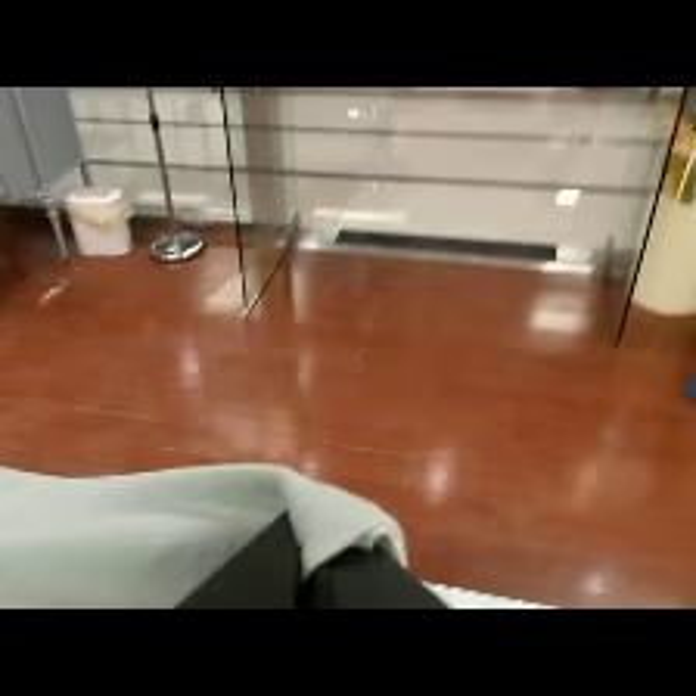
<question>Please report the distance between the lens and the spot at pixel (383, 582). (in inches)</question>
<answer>5.6 inches</answer>
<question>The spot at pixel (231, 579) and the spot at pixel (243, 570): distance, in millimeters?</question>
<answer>5 millimeters</answer>
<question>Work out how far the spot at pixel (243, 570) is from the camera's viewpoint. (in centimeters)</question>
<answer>14.7 centimeters</answer>
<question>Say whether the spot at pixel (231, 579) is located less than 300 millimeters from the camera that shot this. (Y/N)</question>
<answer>Y</answer>
